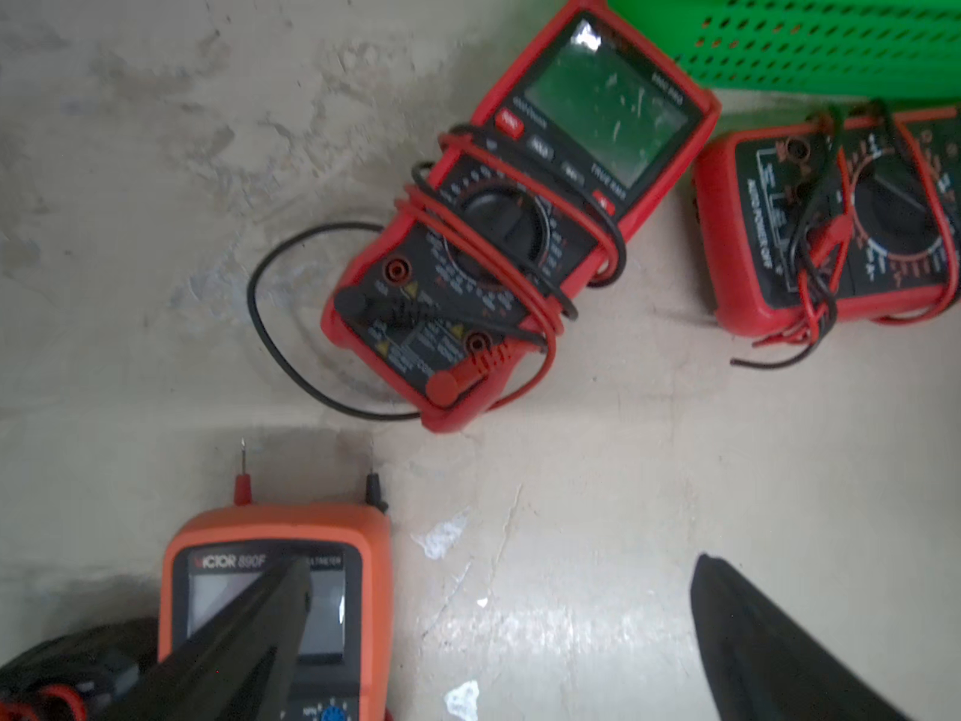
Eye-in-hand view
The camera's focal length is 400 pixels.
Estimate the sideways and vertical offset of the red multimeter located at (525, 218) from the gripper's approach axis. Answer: It's 0.9 cm to the right and 6.1 cm up in the gripper's frame.
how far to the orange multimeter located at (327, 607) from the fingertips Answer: roughly 8.9 cm
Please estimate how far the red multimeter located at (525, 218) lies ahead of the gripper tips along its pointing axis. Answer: Estimated 9.3 cm.
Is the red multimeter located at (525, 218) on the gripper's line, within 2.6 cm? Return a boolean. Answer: False
